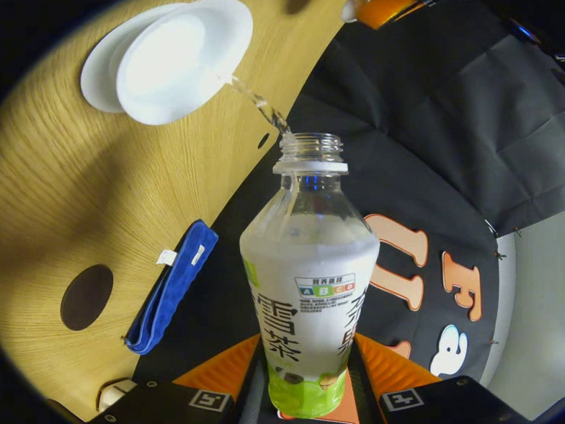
Input: Give me the range from the camera to the surface at 181,111. Give it in centimeters.
Output: 13.1
Input: How far into the scene is the surface at 296,211, counting from the camera in centimeters?
Output: 8.5
Input: Okay, the surface at 272,340 versus the surface at 400,285: which one's closer to the camera?
Output: surface at 272,340
Input: Depth reading at the surface at 454,285 in centimeters?
Output: 60.1
Input: How far away does the surface at 296,178 sit from the point where this was shot in centimeters?
Output: 9.0
